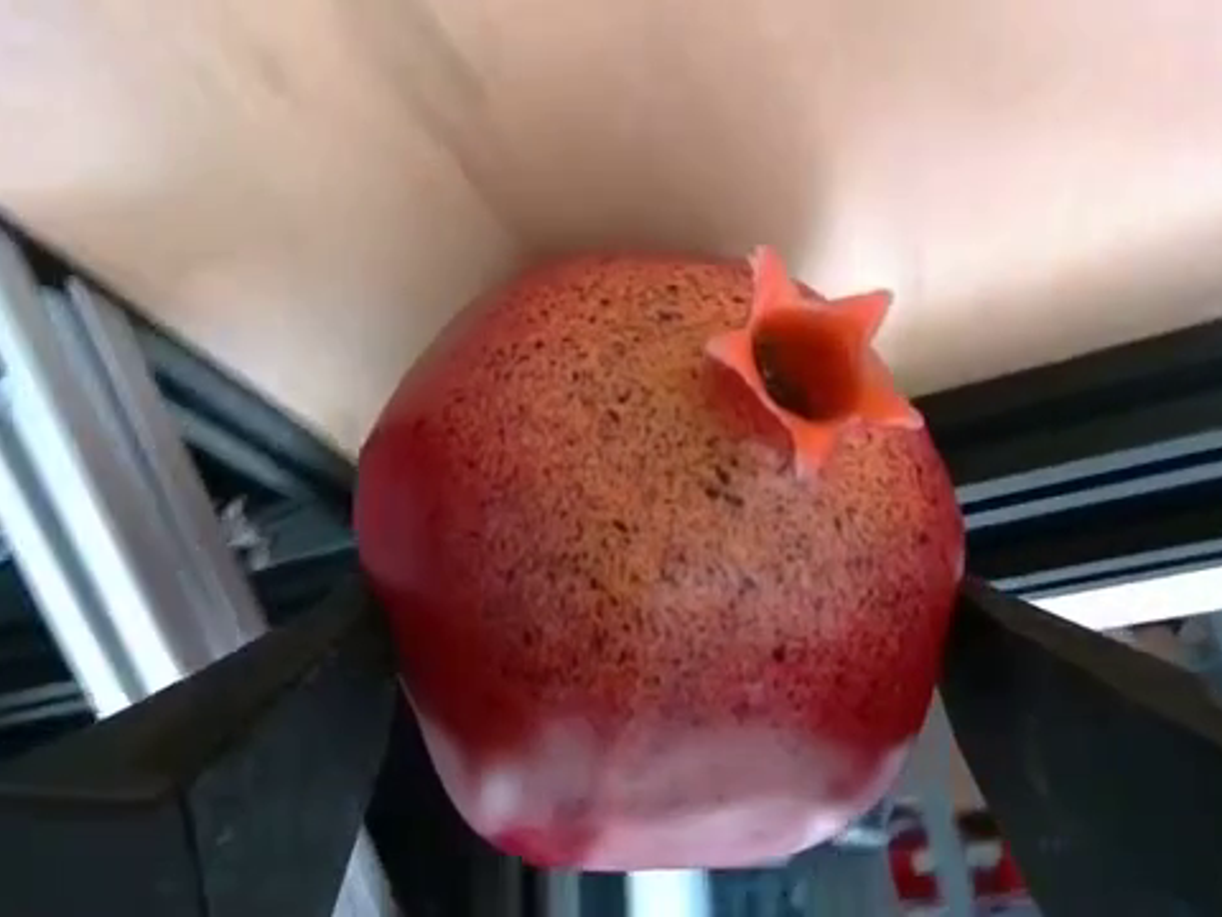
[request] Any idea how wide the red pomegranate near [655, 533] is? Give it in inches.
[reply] 2.6 inches
